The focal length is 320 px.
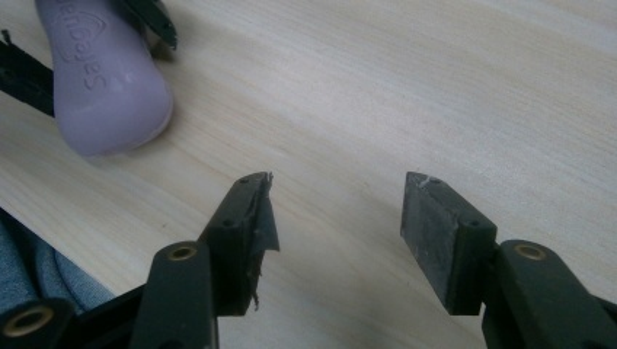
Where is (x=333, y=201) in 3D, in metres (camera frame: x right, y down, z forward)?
(0.011, 0.012, 0.135)

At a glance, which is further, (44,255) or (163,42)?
(44,255)

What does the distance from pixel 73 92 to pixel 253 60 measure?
0.07m

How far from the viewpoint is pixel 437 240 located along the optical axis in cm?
8.0

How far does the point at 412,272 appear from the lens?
0.13m

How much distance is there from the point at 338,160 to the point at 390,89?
0.04 metres

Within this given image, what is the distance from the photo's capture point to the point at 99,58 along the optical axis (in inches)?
4.95

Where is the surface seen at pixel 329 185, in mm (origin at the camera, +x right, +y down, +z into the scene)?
(9, 5, 137)

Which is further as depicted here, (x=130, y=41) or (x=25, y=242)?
(x=25, y=242)

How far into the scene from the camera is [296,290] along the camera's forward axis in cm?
13.3

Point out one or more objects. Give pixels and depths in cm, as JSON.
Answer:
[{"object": "soap", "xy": [102, 80], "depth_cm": 12.4}]

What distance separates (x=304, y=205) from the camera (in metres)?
0.14

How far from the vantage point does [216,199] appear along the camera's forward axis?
0.14 m

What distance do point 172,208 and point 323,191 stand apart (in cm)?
7.1

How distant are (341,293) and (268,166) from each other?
6.2 cm

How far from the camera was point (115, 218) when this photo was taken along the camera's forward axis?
15.1 centimetres

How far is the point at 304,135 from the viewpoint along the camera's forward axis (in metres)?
0.14

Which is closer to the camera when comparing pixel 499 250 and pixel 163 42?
pixel 499 250
